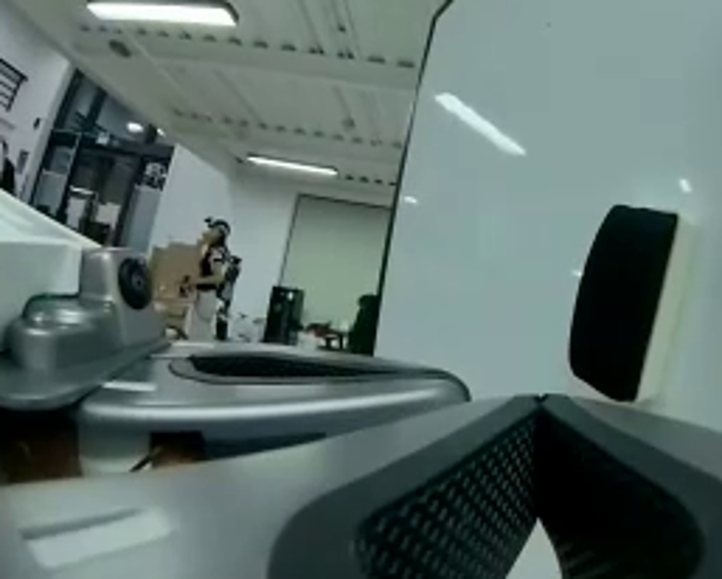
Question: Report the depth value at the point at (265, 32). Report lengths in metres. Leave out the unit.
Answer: 2.8

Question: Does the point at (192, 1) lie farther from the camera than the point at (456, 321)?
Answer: Yes

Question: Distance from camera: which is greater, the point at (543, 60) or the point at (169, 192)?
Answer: point at (169, 192)

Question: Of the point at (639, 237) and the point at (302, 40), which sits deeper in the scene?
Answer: point at (302, 40)

